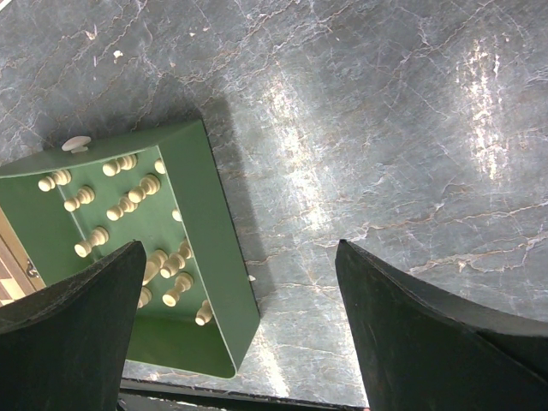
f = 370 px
Okay, the point at (524, 41) versus the green tray seen at (213, 223): which one's closer to the camera?
=> the point at (524, 41)
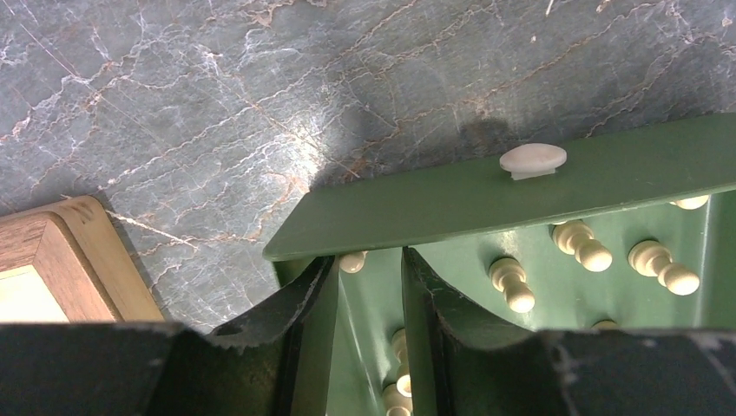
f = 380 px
Okay, the point at (275, 77) versus the point at (179, 236): which one's closer to the camera?
=> the point at (275, 77)
